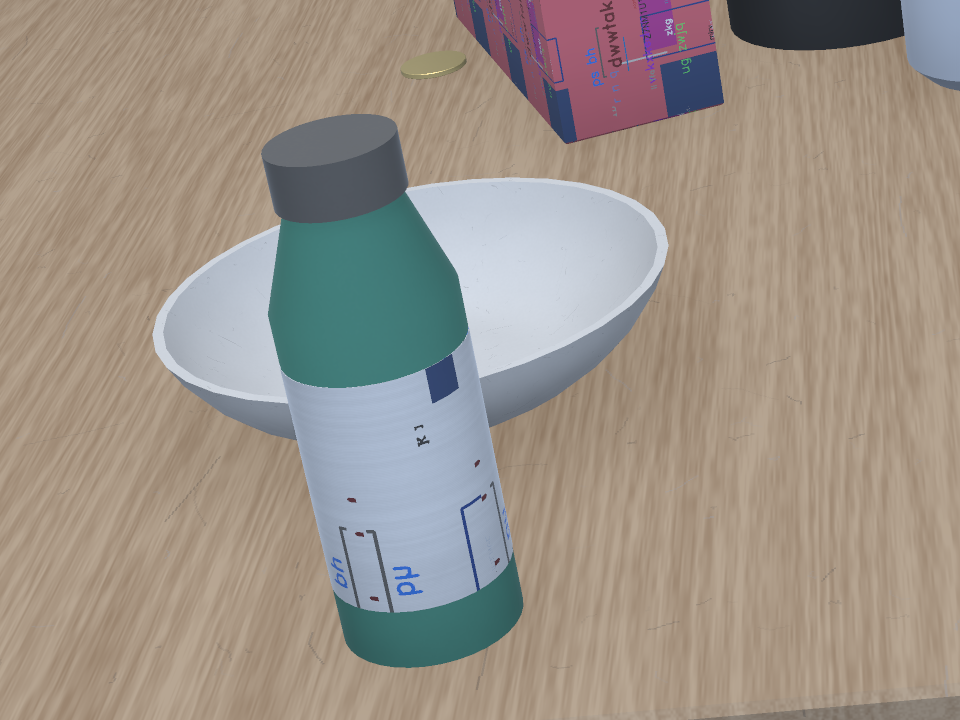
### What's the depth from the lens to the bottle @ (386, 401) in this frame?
Roughly 0.552 metres from the viewpoint.

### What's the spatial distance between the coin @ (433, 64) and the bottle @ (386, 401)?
0.433 metres

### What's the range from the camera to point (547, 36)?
That's 0.852 metres.

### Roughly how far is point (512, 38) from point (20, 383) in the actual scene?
About 0.242 metres.

